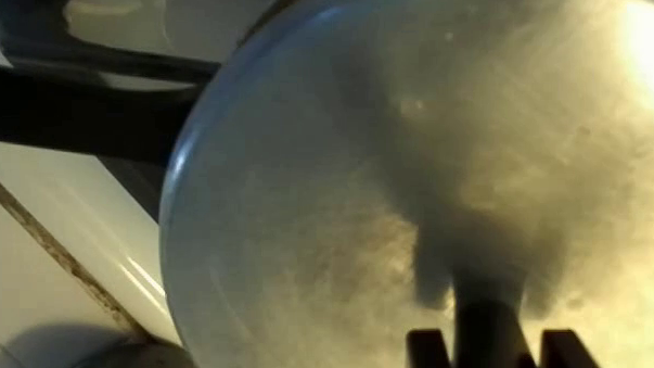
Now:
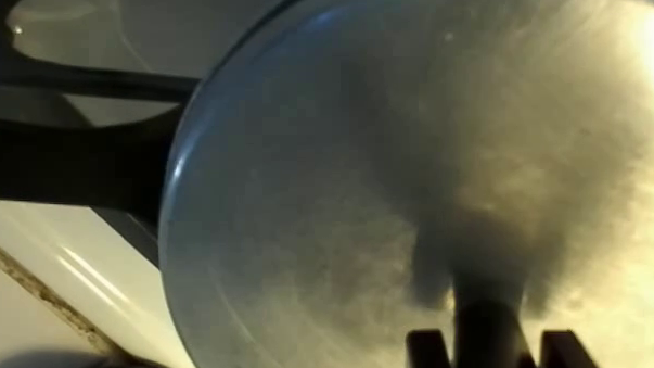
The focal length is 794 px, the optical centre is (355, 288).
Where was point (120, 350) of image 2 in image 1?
[141, 328]
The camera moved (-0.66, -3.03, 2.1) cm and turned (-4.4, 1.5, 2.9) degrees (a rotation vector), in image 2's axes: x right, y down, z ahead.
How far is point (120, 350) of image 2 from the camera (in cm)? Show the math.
In image 1: (141, 328)
Lens distortion: small
With the camera's turn undone = (141, 328) rotated by (4.4, -1.5, -2.9) degrees = (120, 278)
Shift in y = 278 - 350 = -72 px
Pixels from centre = 278 - 288 = -10 px
Depth = (focal length · move down - pixels from centre · move ahead) / shift = (794 · (-3.03) - (-10) · 2.1) / (-72) = (-2405.82 - (-21)) / (-72) = -2384.82 / (-72) = 33.1 cm
